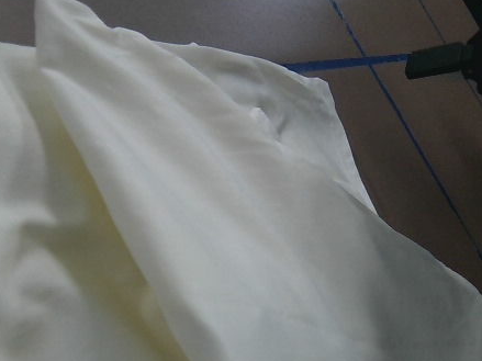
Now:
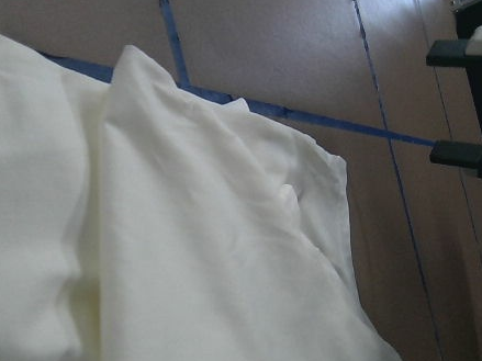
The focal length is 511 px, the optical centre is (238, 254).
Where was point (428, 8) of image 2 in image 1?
out of view
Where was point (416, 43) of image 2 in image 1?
out of view
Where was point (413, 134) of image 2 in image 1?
[397, 51]
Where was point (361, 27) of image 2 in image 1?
out of view
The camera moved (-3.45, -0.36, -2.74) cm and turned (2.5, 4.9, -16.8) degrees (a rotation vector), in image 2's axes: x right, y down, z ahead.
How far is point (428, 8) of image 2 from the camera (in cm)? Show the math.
Match in image 1: out of view, so can't triangulate
Depth by eye ≈ 106.3 cm
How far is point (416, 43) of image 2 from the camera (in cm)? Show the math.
Match in image 1: out of view, so can't triangulate
Depth by eye ≈ 89.4 cm
